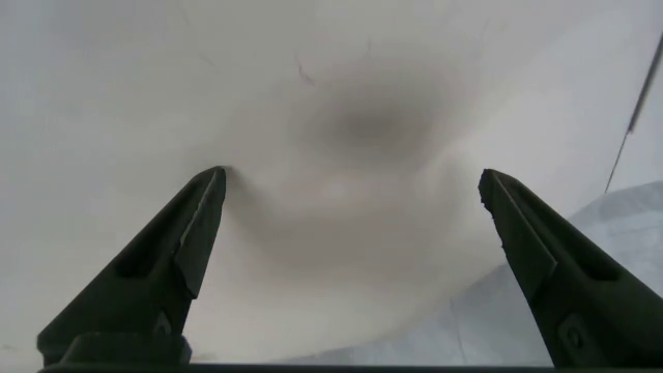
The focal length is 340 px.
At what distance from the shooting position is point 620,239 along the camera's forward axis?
537mm

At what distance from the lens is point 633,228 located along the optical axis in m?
0.530

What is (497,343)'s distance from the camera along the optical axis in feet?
1.970

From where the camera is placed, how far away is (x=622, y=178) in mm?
400

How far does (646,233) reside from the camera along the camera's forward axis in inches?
20.43

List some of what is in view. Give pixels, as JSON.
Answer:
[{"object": "door panel", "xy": [352, 104]}]
